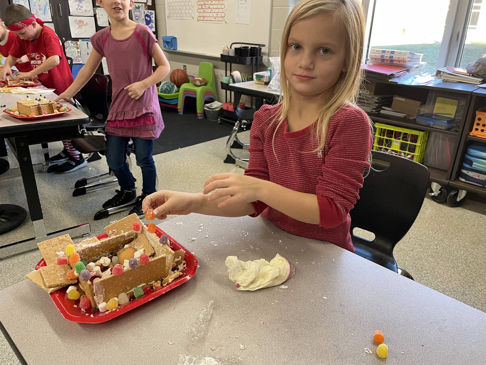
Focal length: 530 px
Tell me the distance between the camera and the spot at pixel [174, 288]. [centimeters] 107 cm
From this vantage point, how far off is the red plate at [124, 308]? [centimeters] 102 cm
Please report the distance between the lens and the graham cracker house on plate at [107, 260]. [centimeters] 108 cm
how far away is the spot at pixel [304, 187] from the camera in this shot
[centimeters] 123 cm
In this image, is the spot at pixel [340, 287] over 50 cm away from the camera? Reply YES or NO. YES
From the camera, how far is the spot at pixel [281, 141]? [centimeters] 124 cm
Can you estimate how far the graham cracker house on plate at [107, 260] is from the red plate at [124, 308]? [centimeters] 12 cm
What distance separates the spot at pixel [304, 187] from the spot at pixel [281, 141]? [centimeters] 12 cm
